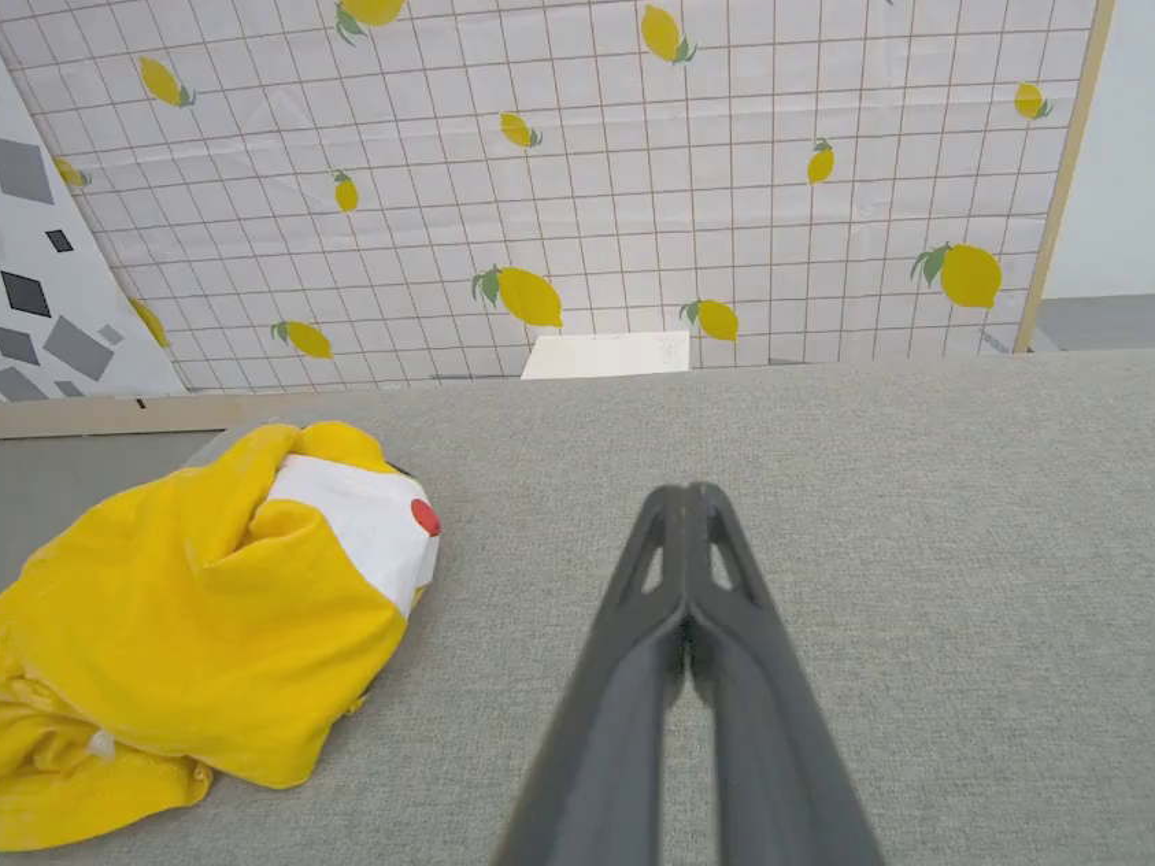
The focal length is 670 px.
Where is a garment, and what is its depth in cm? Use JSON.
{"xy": [184, 632], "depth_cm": 22.4}
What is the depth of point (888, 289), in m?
0.889
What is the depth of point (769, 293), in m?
0.900
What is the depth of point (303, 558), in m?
0.224
